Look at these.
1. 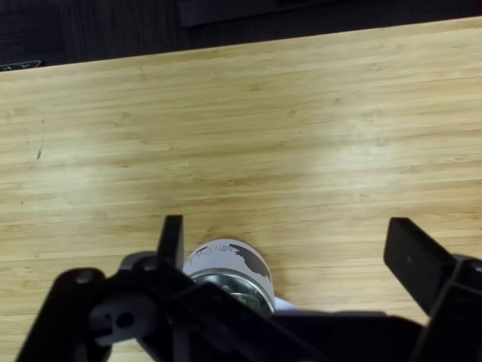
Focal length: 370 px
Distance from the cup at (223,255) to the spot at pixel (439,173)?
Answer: 0.207 metres
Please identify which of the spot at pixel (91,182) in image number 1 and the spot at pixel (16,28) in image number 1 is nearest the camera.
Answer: the spot at pixel (91,182) in image number 1
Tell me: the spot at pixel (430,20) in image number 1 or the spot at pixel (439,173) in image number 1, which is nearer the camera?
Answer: the spot at pixel (439,173) in image number 1
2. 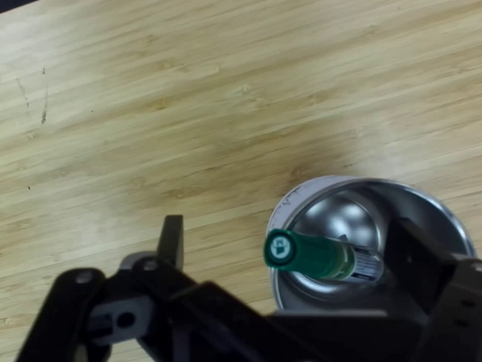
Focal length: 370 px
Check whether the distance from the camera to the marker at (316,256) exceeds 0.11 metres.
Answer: yes
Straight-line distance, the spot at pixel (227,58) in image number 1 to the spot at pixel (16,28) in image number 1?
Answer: 1.101 metres
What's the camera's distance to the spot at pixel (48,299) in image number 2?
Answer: 0.096 metres
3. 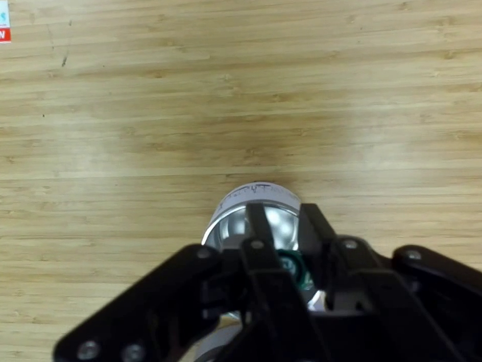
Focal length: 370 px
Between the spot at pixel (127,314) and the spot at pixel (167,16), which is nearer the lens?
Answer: the spot at pixel (127,314)
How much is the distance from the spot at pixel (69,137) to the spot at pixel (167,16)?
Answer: 0.140 metres
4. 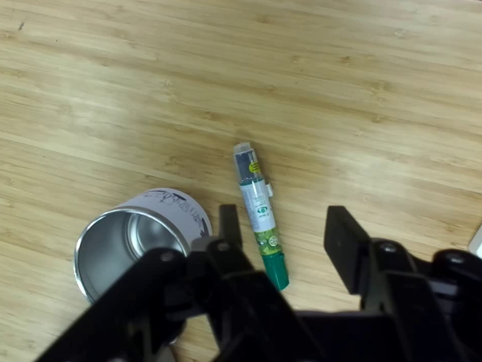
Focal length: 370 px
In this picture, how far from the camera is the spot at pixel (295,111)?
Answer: 0.316 metres
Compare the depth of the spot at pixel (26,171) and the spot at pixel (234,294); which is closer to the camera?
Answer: the spot at pixel (234,294)
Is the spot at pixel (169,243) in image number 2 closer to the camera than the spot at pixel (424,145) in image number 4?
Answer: yes
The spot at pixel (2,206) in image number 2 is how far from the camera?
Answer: 0.266 metres
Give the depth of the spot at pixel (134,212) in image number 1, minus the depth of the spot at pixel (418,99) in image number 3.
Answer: 0.047 metres
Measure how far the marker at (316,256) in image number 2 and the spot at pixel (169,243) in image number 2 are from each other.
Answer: 0.060 metres
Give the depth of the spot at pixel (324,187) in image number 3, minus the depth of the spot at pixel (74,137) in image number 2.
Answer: 0.069 metres
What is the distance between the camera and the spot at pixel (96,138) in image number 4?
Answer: 0.339 metres
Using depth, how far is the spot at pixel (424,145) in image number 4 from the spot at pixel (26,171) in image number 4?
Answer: 0.358 metres
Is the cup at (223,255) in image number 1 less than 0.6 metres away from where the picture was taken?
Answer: yes
